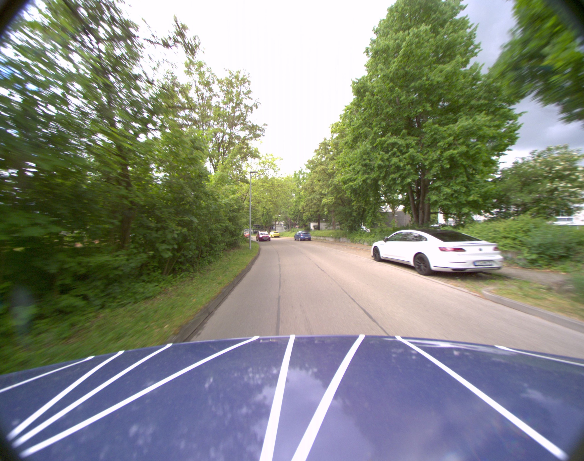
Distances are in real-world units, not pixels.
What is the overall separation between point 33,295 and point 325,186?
1969cm

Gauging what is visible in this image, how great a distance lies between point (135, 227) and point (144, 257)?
81 centimetres

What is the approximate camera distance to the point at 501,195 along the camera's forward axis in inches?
361

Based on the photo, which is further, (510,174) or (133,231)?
(510,174)

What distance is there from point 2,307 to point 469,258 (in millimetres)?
9681

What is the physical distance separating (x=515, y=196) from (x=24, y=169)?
1417 centimetres

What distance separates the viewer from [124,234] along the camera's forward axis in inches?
160

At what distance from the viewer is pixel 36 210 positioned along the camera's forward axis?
277 centimetres

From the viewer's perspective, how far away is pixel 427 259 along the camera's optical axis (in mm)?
5979

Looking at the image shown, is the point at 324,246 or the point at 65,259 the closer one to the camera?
the point at 65,259

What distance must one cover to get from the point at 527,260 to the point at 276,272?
836 cm

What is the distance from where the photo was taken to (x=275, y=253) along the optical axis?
15401 mm

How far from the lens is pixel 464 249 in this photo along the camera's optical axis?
532 centimetres

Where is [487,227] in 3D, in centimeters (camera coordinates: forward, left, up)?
(922, -873, 26)

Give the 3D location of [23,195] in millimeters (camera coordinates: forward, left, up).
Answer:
(2794, 3678, 513)

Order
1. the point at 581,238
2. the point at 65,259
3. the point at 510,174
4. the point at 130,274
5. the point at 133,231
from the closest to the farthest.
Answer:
the point at 65,259 < the point at 130,274 < the point at 133,231 < the point at 581,238 < the point at 510,174

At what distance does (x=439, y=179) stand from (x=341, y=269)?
7200mm

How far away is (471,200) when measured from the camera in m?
9.36

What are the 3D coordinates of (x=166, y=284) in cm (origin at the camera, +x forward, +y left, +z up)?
(532, 328, -134)

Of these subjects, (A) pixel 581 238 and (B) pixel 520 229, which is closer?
(A) pixel 581 238

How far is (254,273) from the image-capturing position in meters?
8.53

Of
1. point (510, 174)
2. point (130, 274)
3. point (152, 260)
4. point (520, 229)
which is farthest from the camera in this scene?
point (510, 174)

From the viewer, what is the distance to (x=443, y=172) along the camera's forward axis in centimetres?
1039
